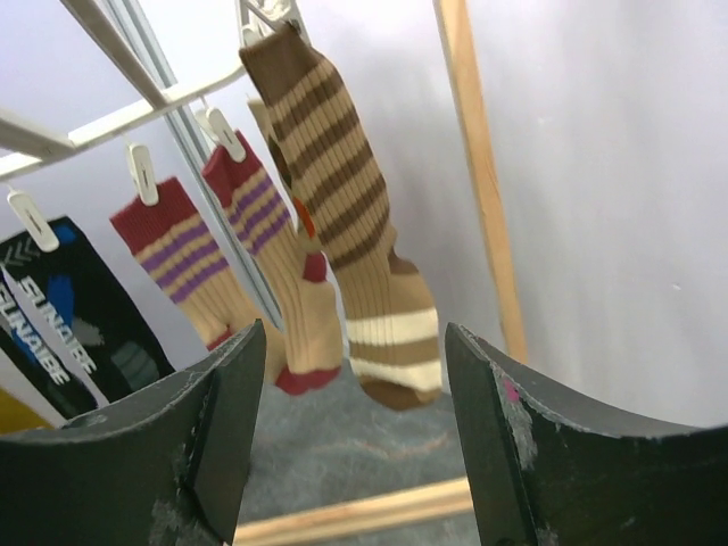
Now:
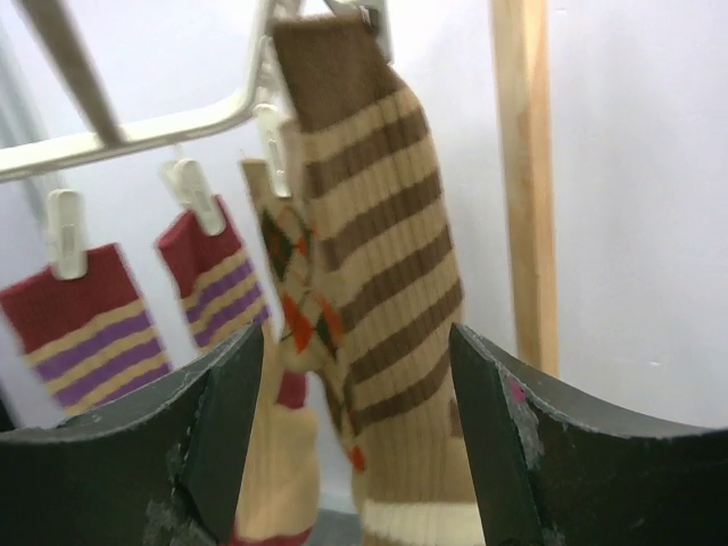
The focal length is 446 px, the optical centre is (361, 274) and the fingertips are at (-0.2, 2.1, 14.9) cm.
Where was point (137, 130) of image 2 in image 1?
[174, 92]
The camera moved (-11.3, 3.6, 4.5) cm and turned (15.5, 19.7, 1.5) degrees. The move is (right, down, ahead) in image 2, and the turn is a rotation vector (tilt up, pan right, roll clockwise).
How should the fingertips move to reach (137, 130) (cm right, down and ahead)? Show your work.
Match in image 1: (174, 92)
Lens distortion: small
Corrected for the turn = (174, 92) rotated by (-15.5, -19.7, -1.5) degrees = (-25, 205)
Disparity in x = -25 − 137 = -162 px
Pixels from centre = -25 − 361 = -386 px
Depth = (focal length × move right − pixels from centre × move ahead) / disparity = (446 × (-11.3) − (-386) × 4.5) / (-162) = (-5039.8 − (-1737)) / (-162) = -3302.8 / (-162) = 20.4 cm
Right of the camera ≈ -10.4 cm
Down from the camera ≈ -6.7 cm
From the fingertips = (right, down, depth) − fingertips = (-10.4, -6.7, 20.4) − (-0.2, 2.1, 14.9) = (-10.2, -8.8, 5.5) cm
Is that point where the fingertips would close? no
